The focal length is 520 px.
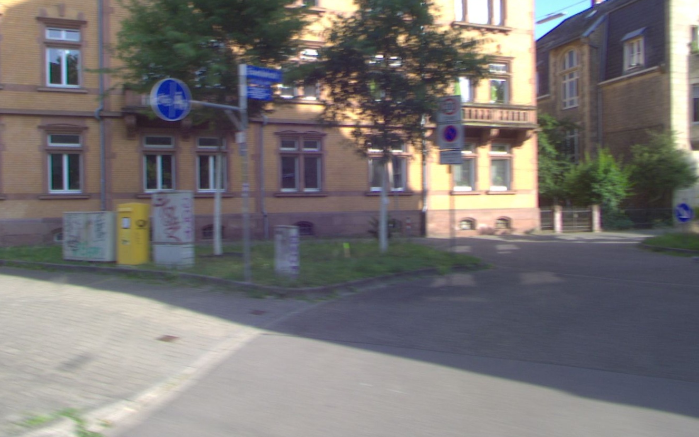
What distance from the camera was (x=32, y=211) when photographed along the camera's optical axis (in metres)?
17.7

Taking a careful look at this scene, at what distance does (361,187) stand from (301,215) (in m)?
2.97

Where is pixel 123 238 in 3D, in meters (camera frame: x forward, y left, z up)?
(10.33, 4.63, -0.38)

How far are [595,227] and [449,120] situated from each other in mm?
17698

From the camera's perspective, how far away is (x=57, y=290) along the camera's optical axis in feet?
26.7

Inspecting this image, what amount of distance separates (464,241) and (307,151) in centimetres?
747

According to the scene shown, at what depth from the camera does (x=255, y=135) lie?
2036 cm

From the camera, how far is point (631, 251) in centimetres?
1719

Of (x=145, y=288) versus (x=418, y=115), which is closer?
(x=145, y=288)

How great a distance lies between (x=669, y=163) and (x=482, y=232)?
11861mm

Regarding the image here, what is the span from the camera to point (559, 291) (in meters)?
9.35

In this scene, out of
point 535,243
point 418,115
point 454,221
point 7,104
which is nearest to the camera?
point 418,115

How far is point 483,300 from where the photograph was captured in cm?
836

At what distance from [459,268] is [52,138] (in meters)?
15.2

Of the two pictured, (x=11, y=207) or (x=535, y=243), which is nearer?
(x=11, y=207)

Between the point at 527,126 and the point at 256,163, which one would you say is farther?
the point at 527,126

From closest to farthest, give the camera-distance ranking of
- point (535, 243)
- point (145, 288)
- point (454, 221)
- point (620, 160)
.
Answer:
point (145, 288)
point (535, 243)
point (454, 221)
point (620, 160)

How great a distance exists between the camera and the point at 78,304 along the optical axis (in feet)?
23.3

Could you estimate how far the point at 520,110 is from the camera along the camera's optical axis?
941 inches

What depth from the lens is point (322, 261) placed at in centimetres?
1169

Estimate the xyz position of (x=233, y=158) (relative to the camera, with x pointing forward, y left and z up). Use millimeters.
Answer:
(20117, 4571, 2274)

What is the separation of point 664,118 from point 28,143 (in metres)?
30.9

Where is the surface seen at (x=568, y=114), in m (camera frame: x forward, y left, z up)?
(34.70, -14.29, 6.55)
